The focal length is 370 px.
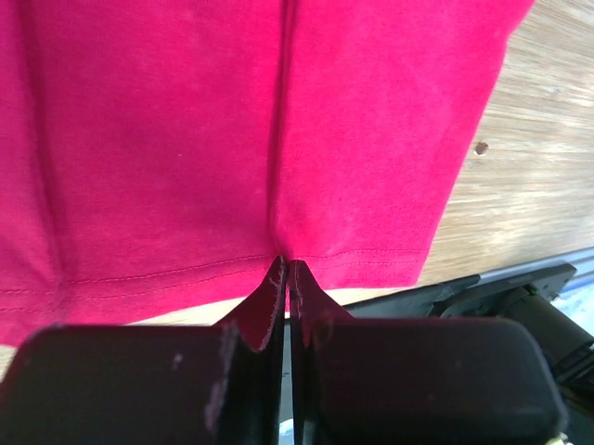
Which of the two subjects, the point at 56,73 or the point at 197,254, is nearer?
the point at 56,73

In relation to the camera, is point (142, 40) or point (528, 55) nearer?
point (142, 40)

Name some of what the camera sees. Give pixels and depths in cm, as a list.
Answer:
- red t-shirt (186, 139): 10.7 cm

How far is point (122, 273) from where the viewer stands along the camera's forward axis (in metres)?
0.12

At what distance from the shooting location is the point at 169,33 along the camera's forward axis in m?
0.09

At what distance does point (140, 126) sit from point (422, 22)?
96 mm

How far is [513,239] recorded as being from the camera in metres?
0.27

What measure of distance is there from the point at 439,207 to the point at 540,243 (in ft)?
0.57

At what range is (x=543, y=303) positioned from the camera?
0.29 m

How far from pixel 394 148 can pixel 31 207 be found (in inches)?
4.86

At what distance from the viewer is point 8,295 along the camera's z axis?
10.6cm

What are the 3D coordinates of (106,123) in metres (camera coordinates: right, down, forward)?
(-0.050, -0.027, 0.095)

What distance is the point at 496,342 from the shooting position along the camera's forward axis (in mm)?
34

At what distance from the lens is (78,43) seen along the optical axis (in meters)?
0.08

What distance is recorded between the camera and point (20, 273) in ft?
0.34

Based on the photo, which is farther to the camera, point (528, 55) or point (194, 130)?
point (528, 55)

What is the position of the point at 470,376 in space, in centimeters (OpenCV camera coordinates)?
(1.5, 1.3, 3.2)

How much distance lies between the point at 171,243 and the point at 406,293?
6.46 inches
